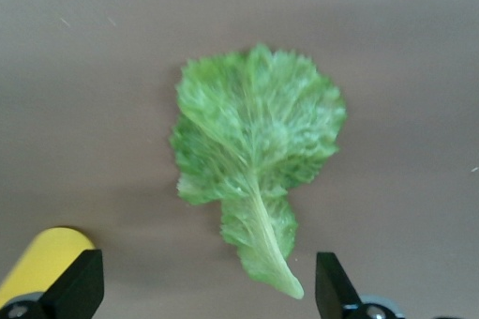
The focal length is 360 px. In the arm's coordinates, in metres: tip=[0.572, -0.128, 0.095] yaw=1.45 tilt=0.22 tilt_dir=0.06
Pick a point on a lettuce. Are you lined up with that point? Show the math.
Lettuce: pixel (262, 117)
Where the gripper would land: (214, 172)
Offset right in the image ≈ 0.033 m
Offset up in the image ≈ 0.039 m
Image right, in the arm's axes = (cos(yaw), sin(yaw)) = (cos(1.45), sin(1.45)) = (0.121, 0.993)
Image up, in the arm's axes = (-sin(yaw), cos(yaw)) = (-0.993, 0.121)
Move = offset right × image right + offset up × image up = 0.033 × (0.121, 0.993) + 0.039 × (-0.993, 0.121) = (-0.035, 0.037) m
Goal = tip + move = (0.572, -0.128) + (-0.035, 0.037) = (0.537, -0.091) m
Distance to move = √((-0.035)² + 0.037²) = 0.051 m
Lined up (within 0.02 m)? 0.051 ≥ 0.02, so no
